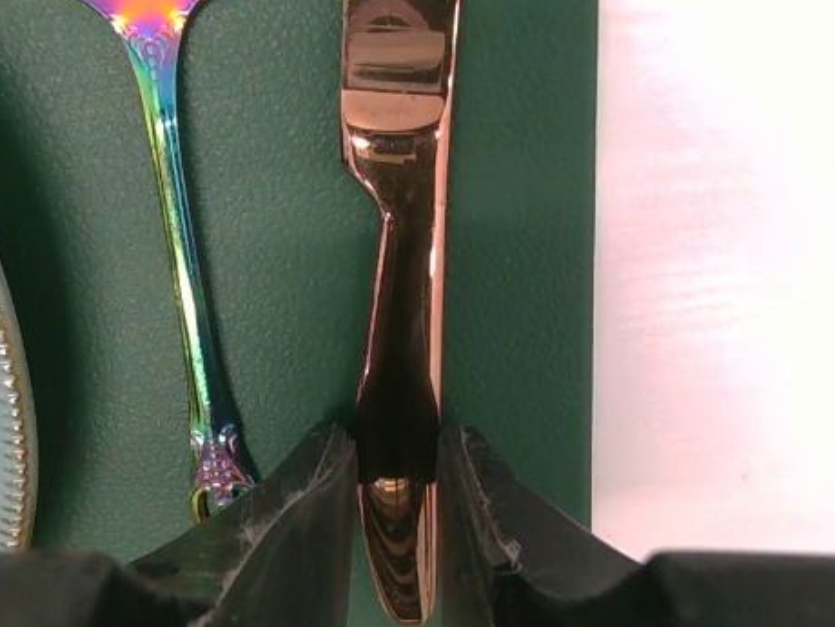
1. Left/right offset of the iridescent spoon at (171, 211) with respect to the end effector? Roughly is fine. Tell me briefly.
4 cm left.
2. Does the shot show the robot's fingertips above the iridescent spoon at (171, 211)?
No.
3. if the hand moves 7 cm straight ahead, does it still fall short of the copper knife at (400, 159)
no
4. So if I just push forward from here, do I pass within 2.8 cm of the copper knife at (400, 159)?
no
